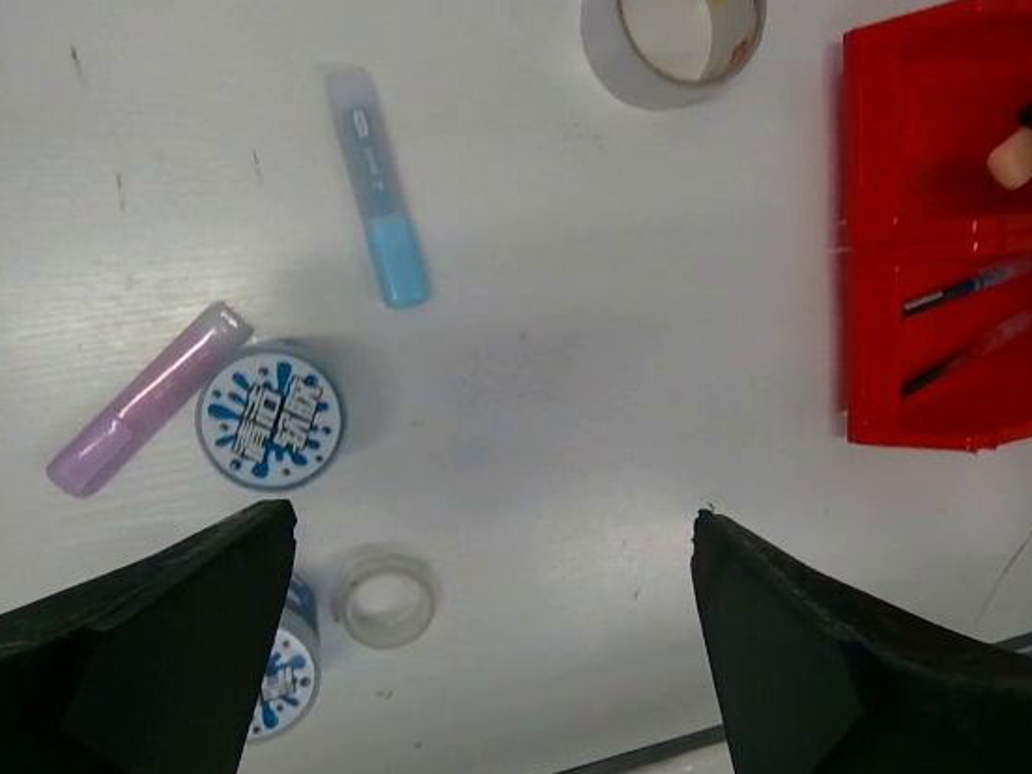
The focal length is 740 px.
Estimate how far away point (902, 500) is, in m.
0.51
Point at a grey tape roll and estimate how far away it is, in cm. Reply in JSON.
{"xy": [644, 86], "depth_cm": 38.1}
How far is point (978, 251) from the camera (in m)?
0.40
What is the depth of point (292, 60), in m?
0.36
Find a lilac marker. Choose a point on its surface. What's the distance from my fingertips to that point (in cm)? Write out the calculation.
Where the fingertips would meet: pixel (488, 522), depth ≈ 14.9 cm
Lilac marker: pixel (163, 387), depth ≈ 36.6 cm
Ahead = object depth - fingertip depth = 36.6 - 14.9 = 21.7 cm
Right of the fingertips ≈ -17.2 cm
Down from the fingertips ≈ -4.3 cm
Total distance = √(ahead² + right² + down²) = √(21.7² + (-17.2)² + (-4.3)²) = 28.0 cm
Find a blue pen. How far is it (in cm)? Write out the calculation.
Location: (354, 98)
Edge pixels: (344, 68), (410, 306)
Size in pixels = √((410 - 344)² + (306 - 68)²) = 247 px
Physical size ≈ 12.2 cm
Depth = focal length × physical size / size in pixels = 740 × 12.2 / 247 = 36.6 cm
